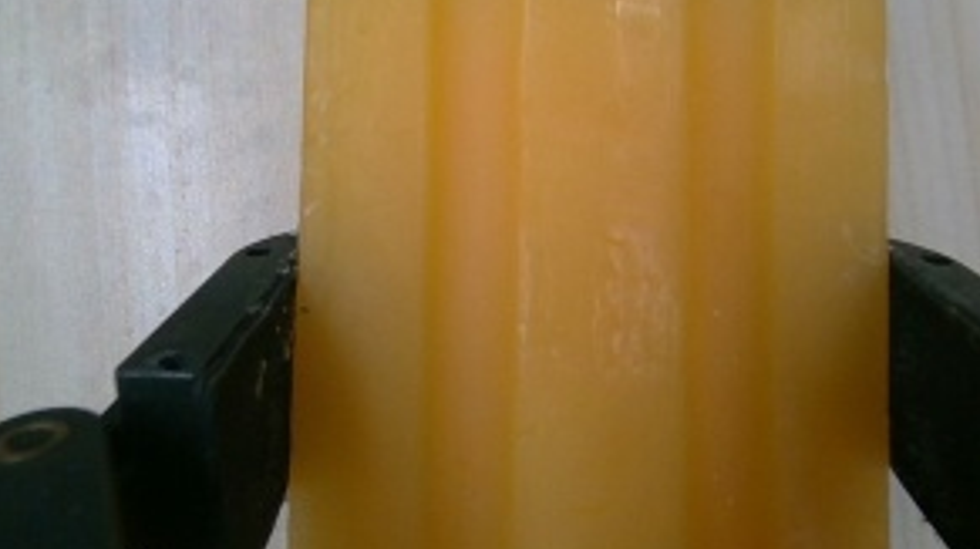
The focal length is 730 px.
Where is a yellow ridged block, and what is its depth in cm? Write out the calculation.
Pixel: (594, 355)
Edge pixels: (301, 266), (884, 266)
Apparent size = 884 - 301 = 583 px
Actual size ~ 6.7 cm
Depth = focal length * actual size / apparent size = 730 * 6.7 / 583 = 8.4 cm
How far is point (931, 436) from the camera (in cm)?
8.0
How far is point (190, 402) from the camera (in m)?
0.064
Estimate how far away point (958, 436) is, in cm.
7.6
